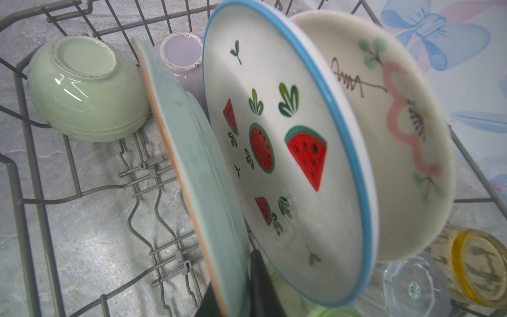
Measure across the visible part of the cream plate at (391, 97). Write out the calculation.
Physical size ~ 11.5 cm
Opposite edges: (348, 14), (430, 242)
Size in pixels = sqrt((430 - 348)**2 + (242 - 14)**2) = 242 px
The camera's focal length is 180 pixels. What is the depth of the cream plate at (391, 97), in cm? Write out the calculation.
Depth = focal length * physical size / size in pixels = 180 * 11.5 / 242 = 8.6 cm
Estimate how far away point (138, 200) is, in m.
0.23
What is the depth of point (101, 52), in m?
0.18
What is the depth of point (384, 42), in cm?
8.2
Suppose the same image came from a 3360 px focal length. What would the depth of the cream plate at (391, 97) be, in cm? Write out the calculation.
Depth = focal length * physical size / size in pixels = 3360 * 11.5 / 242 = 159.7 cm
